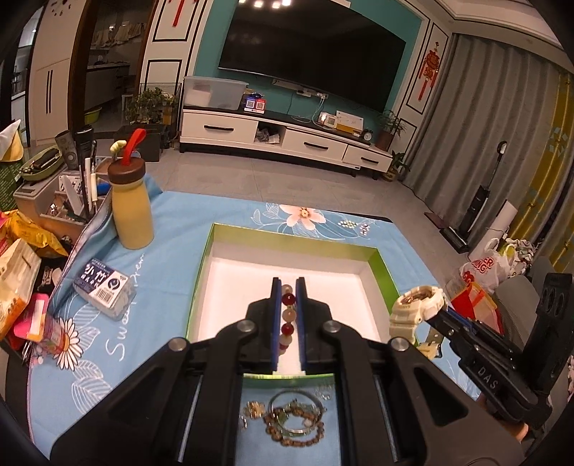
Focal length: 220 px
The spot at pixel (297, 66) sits 1.56m from the camera.
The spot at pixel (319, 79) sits 1.66m from the camera.
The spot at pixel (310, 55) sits 1.50m from the camera.
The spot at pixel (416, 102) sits 1.97m from the camera.
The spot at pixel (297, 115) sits 1.92m from the camera.
